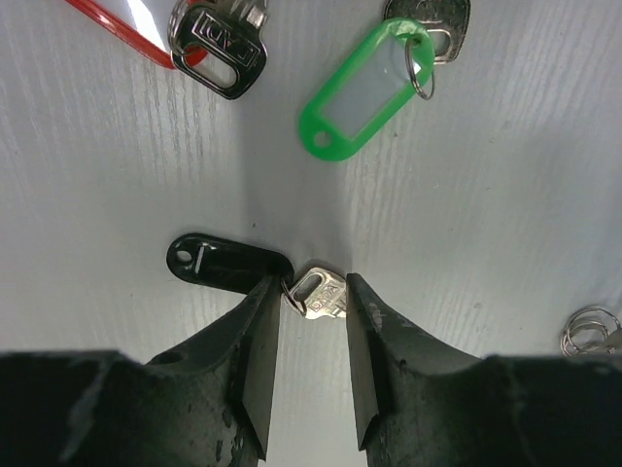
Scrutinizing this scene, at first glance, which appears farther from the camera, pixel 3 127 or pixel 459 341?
pixel 459 341

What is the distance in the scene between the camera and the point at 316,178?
13.0cm

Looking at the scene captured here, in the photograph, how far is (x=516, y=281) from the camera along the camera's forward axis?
0.539 feet

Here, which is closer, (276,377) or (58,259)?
(58,259)

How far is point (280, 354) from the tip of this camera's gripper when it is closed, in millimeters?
47

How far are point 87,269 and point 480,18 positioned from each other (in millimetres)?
156

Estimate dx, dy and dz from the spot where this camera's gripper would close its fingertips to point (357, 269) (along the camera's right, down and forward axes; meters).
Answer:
(0.019, -0.004, 0.003)

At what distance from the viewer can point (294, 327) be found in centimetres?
16.6

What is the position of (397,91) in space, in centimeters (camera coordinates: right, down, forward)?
(2.5, -4.3, 11.6)

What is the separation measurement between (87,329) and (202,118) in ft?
0.34

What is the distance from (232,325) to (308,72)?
0.246 ft

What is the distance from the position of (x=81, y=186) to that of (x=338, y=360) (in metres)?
0.13

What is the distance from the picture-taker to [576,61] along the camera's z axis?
11.8 cm

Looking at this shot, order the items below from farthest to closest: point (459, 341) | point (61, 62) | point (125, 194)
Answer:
point (459, 341) → point (125, 194) → point (61, 62)

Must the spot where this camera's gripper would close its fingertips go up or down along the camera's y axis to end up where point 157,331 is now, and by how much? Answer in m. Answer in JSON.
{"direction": "down", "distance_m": 0.022}

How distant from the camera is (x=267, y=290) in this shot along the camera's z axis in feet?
0.40

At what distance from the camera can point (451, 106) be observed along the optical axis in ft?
0.40

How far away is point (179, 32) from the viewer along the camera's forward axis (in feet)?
0.33

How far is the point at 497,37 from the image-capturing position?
112mm

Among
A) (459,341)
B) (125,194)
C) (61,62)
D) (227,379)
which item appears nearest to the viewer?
(227,379)

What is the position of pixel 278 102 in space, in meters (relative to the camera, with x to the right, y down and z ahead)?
(-0.012, -0.040, 0.116)

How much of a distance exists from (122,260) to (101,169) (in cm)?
3.6

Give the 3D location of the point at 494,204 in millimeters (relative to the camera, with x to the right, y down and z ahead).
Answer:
(67, -11, 143)

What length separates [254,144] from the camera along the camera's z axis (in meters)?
0.12

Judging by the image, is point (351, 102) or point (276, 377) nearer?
point (351, 102)

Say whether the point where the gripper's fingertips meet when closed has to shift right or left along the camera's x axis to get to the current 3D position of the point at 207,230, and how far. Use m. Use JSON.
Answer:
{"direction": "left", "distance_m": 0.037}
